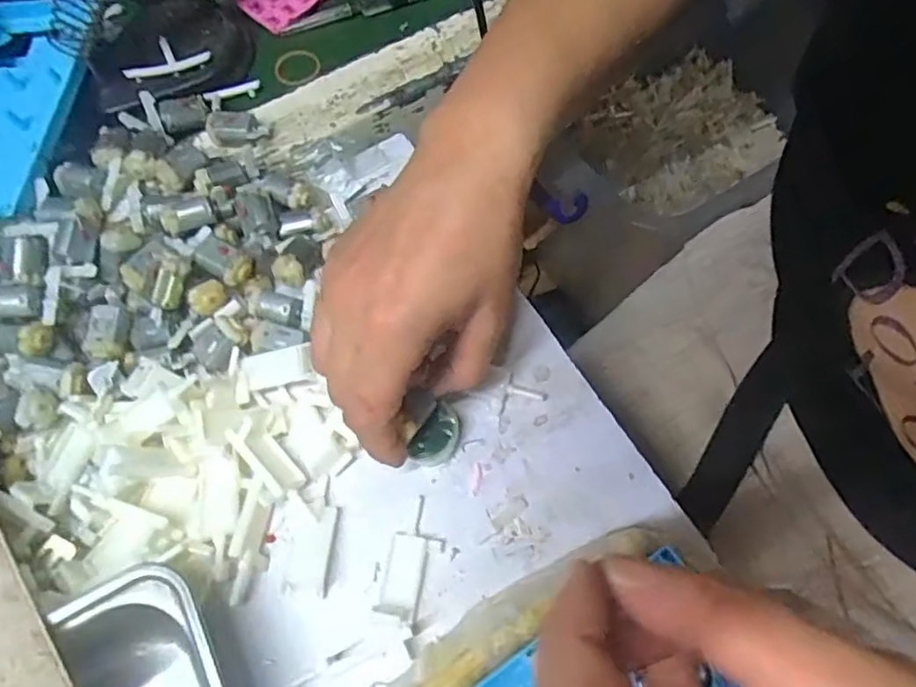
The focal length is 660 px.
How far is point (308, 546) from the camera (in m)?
0.305
